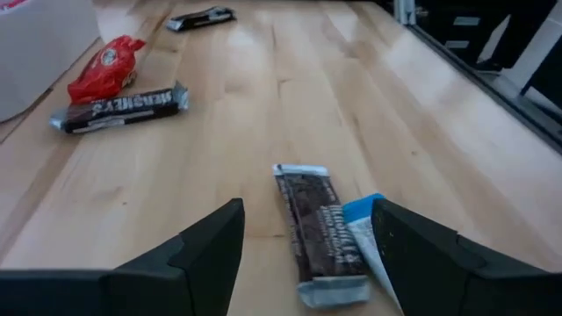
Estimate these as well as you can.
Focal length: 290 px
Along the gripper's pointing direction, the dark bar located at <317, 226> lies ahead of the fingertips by 1.3 cm.
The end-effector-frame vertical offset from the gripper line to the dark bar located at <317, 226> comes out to 1.6 cm down.
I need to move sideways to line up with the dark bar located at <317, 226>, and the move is 0.5 cm to the right.
